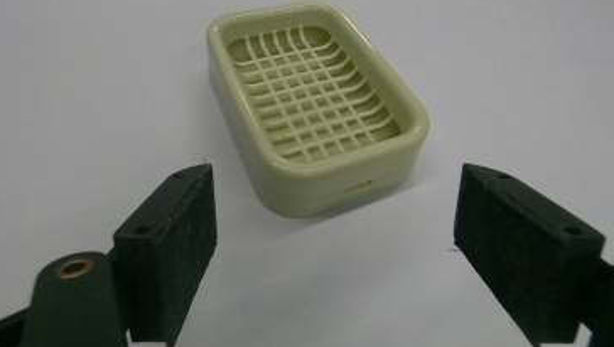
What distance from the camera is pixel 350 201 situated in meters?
0.181

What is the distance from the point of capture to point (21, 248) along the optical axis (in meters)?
0.152

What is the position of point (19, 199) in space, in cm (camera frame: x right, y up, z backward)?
(-13.4, -1.2, -16.5)

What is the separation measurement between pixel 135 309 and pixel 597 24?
0.385 m

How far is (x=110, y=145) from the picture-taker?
0.187 metres

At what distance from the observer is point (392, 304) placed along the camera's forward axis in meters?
0.155

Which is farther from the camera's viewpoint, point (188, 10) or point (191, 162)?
point (188, 10)

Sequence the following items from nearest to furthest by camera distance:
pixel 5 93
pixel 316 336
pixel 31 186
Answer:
pixel 316 336
pixel 31 186
pixel 5 93

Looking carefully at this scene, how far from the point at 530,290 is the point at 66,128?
214 millimetres

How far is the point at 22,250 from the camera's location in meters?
0.152

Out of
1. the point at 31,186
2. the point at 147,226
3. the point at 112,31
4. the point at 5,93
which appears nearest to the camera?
the point at 147,226

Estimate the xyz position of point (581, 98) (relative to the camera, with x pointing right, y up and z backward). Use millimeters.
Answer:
(181, 50, -244)

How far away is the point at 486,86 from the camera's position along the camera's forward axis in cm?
24.2

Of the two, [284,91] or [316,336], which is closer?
[316,336]

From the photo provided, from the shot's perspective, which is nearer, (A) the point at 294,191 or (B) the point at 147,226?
(B) the point at 147,226

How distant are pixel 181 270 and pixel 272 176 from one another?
82mm

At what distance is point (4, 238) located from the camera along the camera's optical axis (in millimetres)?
154

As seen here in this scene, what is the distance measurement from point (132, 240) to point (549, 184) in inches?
8.26

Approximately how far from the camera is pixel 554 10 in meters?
0.308

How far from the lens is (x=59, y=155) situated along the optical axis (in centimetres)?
18.0

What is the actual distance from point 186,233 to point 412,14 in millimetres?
270

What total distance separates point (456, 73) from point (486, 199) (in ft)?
0.605

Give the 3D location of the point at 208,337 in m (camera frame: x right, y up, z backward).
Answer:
(-0.038, -0.063, -0.141)
